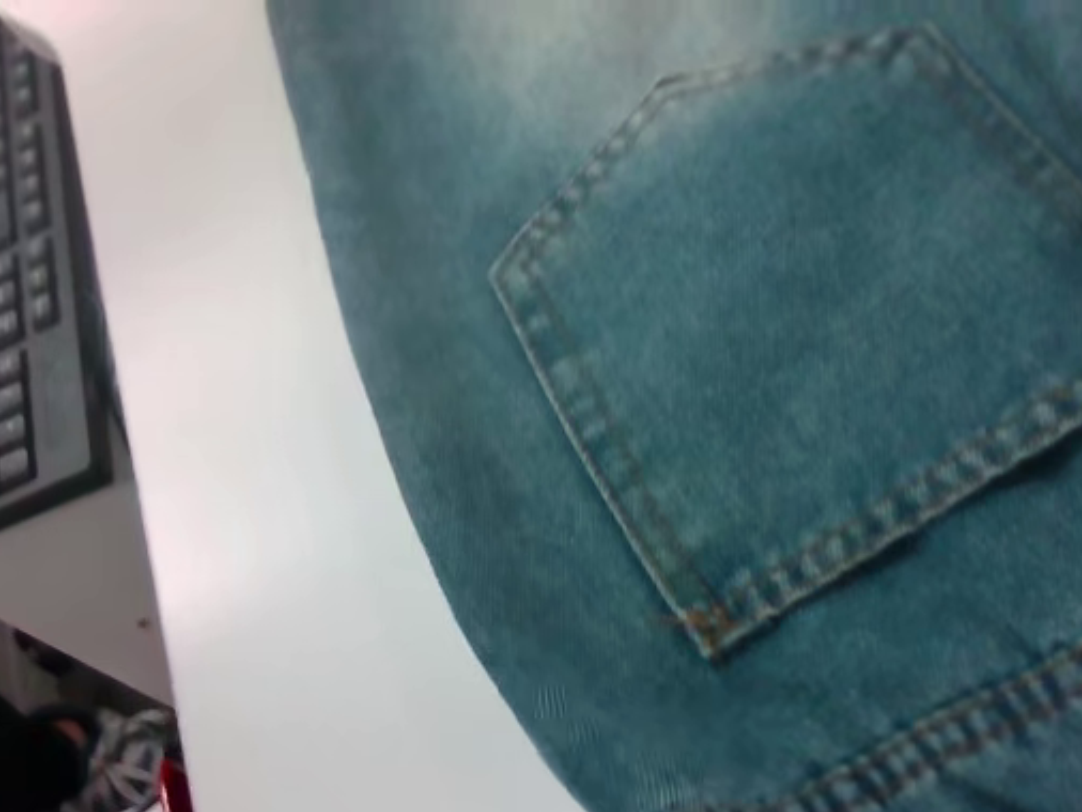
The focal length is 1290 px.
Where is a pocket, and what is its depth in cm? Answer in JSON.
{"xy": [822, 293], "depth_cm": 28.3}
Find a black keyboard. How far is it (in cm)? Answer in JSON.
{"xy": [28, 426], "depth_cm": 65.5}
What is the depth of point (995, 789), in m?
0.23
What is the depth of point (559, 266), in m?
0.31
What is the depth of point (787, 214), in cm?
29.6
